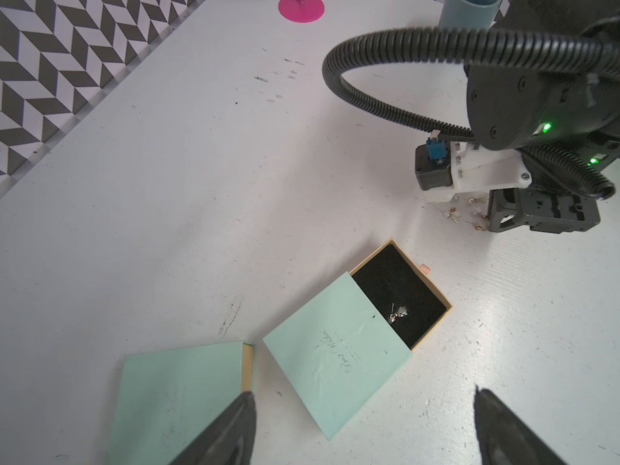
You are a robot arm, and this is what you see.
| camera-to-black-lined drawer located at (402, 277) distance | 24.6 cm |
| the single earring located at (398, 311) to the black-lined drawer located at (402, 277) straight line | 3.1 cm |
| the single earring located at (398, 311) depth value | 23.6 cm |
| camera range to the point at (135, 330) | 26.9 cm |
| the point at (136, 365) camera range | 22.0 cm |
